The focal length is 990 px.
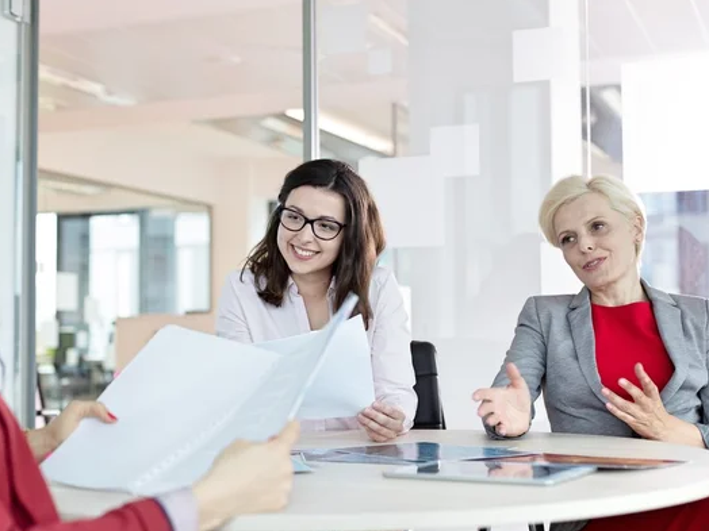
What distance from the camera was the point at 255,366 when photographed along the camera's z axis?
1397 millimetres

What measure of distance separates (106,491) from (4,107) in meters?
3.68

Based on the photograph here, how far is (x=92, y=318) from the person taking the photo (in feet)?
42.6

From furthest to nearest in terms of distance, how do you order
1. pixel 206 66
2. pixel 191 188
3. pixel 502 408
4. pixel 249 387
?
pixel 191 188 → pixel 206 66 → pixel 502 408 → pixel 249 387

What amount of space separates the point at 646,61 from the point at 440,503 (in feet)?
9.84

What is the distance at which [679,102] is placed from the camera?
381 centimetres

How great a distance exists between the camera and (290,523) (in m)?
1.18

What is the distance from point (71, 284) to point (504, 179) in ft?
32.8

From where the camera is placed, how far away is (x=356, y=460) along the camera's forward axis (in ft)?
5.66

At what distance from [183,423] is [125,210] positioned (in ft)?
40.4

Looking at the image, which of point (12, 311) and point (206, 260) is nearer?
point (12, 311)

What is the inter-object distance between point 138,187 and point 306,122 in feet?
28.1

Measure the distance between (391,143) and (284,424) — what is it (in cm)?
321

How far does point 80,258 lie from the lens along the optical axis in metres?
13.3

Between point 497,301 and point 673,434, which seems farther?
point 497,301

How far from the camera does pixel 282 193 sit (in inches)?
112

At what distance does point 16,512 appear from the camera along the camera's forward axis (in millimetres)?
1124

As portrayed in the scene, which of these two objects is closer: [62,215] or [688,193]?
[688,193]

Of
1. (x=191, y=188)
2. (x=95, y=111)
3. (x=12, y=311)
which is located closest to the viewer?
(x=12, y=311)

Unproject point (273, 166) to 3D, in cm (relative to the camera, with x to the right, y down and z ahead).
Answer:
(-108, -132, 1328)

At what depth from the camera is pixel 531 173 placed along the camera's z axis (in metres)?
4.05

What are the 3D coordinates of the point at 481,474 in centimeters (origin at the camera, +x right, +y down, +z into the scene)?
(19, 31, 146)

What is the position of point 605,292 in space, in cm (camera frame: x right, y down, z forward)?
(66, 7, 263)
